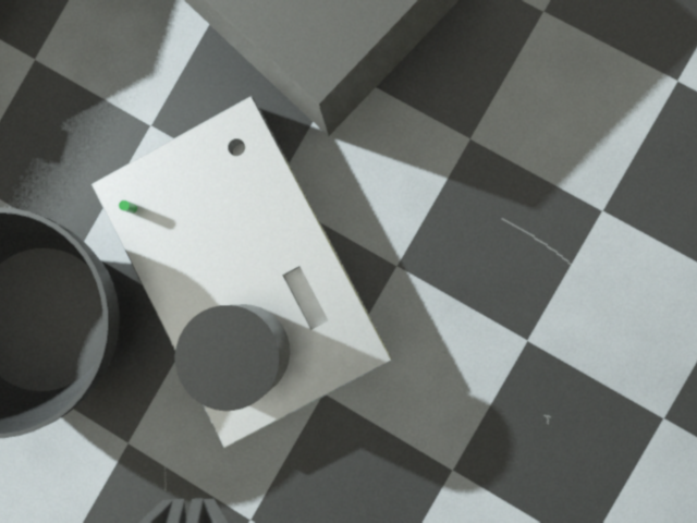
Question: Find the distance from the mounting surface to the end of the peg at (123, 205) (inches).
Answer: 0.4 inches

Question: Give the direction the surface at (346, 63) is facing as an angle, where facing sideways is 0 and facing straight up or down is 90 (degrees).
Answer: 89 deg

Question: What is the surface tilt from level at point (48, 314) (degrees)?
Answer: 0 deg

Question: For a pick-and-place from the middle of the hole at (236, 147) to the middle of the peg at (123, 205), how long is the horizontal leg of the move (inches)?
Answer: 1.9 inches

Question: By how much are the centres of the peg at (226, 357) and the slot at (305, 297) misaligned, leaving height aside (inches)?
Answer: 1.2 inches

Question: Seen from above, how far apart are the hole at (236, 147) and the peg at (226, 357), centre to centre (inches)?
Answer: 3.1 inches

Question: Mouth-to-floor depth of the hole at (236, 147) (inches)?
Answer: 0.4 inches

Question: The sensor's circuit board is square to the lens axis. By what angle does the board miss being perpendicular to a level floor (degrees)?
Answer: 86 deg

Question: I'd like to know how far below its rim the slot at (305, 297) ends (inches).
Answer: 0.3 inches

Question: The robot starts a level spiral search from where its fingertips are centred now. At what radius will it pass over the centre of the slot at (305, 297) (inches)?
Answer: 1.2 inches

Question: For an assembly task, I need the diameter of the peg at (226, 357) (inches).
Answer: 1.4 inches

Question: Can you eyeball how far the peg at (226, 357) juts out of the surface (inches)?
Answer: 1.2 inches

